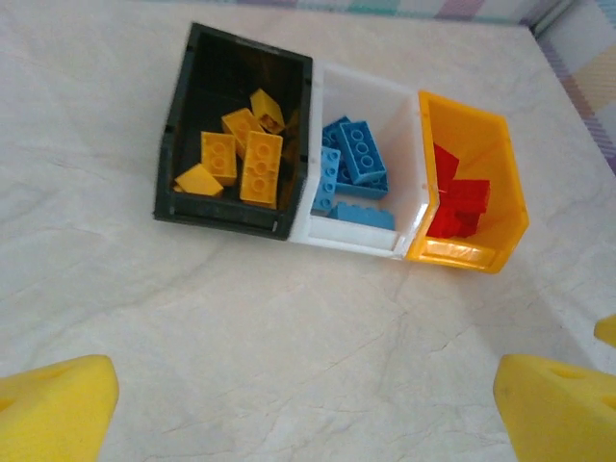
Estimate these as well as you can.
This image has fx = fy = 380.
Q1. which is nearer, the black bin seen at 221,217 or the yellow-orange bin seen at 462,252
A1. the black bin

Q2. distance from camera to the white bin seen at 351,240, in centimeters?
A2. 35.9 cm

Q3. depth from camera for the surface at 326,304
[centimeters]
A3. 36.9 cm

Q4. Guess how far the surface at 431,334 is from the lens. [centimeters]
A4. 39.3 cm

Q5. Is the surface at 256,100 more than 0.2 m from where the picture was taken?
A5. yes

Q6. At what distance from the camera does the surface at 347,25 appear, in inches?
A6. 21.1 in

